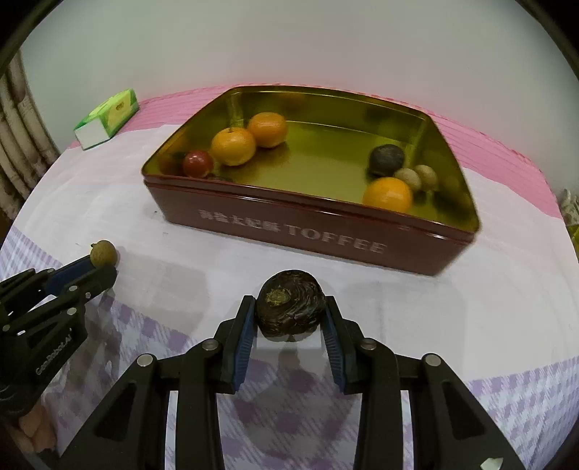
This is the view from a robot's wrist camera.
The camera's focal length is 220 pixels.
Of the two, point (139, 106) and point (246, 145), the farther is point (139, 106).
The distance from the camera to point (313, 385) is 4.2 inches.
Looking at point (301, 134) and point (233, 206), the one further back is point (301, 134).
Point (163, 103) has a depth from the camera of 13.3 inches.
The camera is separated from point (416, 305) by 5.0 inches.
